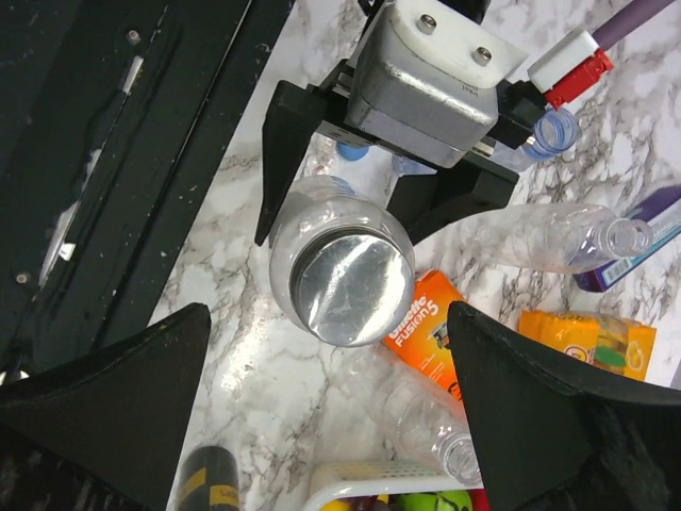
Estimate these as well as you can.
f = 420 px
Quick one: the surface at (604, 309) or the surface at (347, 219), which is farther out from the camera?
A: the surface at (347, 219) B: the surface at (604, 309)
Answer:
B
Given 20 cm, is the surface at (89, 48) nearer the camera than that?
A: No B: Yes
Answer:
A
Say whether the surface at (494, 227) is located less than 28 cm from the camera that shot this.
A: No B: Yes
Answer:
A
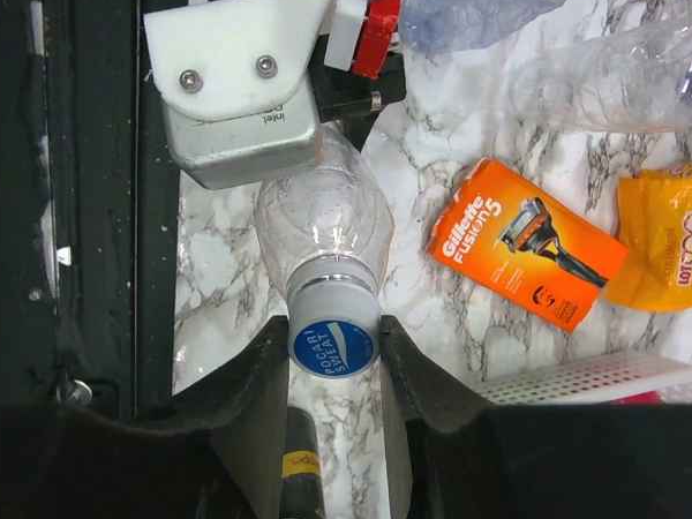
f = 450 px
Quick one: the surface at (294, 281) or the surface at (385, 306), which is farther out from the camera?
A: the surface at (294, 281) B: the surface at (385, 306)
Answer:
B
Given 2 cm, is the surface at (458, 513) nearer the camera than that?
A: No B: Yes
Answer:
A
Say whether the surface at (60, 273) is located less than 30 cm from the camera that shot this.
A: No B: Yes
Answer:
A
